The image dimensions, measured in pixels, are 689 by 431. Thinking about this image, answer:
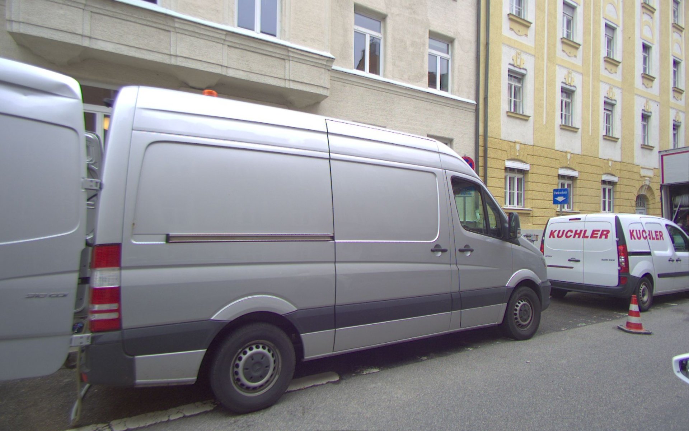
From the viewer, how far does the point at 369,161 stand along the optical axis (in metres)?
3.68

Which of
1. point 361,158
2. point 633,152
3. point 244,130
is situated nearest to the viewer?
point 244,130

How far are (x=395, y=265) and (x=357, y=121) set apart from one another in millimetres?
1499

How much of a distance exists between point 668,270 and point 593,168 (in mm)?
12470

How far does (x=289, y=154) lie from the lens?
3.24 metres

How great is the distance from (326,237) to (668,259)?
7.71 metres

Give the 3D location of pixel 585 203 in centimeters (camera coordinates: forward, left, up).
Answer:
(1721, -1163, 71)

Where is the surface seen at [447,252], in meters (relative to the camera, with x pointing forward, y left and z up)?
(4.03, -1.14, -0.38)

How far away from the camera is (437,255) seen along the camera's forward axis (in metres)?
3.98

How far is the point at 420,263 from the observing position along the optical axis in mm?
3841

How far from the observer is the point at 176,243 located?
2.66 metres

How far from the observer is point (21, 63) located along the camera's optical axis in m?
2.32

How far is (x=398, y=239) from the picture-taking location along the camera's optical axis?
12.1 feet

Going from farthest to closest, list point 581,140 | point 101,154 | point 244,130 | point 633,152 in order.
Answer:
1. point 633,152
2. point 581,140
3. point 244,130
4. point 101,154

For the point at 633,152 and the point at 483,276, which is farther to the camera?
the point at 633,152

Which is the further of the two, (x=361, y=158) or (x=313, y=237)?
(x=361, y=158)

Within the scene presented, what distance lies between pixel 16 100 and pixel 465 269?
423 centimetres

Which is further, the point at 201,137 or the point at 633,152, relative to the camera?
the point at 633,152

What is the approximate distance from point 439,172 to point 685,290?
7646 mm

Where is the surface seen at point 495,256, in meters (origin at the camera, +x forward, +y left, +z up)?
(4.55, -1.91, -0.47)

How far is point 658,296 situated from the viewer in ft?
24.9

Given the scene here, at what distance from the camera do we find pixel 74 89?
244 cm

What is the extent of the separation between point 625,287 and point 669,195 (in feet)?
23.6
